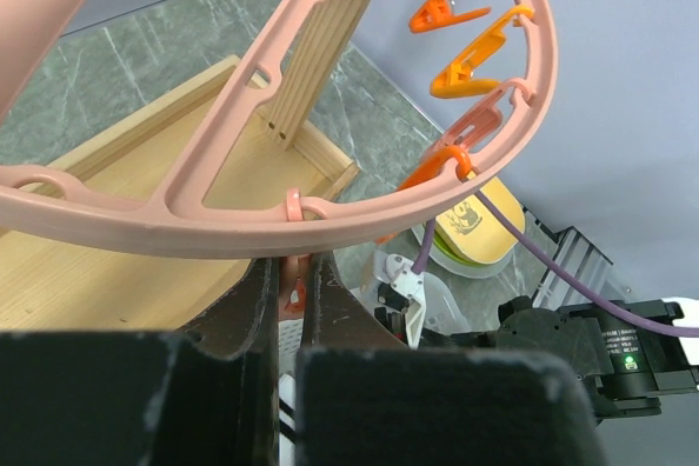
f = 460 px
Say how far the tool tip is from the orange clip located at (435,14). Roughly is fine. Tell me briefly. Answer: Roughly 0.22 m.
